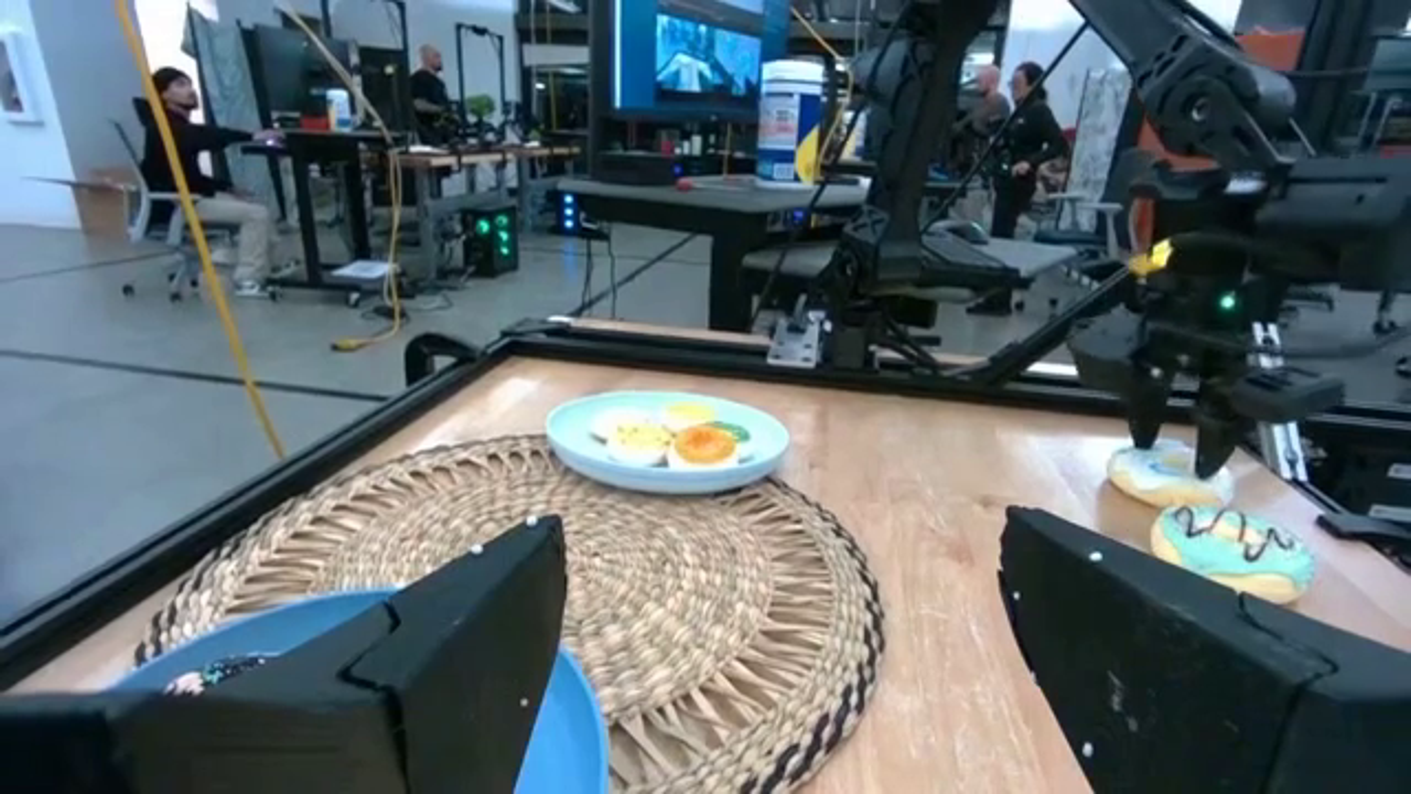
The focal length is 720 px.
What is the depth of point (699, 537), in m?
0.44
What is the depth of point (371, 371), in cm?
299.1
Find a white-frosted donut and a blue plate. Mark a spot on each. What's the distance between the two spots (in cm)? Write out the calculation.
White-frosted donut: at (1149, 473), depth ≈ 52.6 cm
Blue plate: at (580, 451), depth ≈ 50.9 cm
Difference in the image plane ≈ 41.9 cm
Depth difference = 52.6 - 50.9 = 1.7 cm
Straight-line distance = √(difference in the image plane² + depth difference²) = √(41.9² + 1.7²) = 41.9 cm
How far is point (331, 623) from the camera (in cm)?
30.5
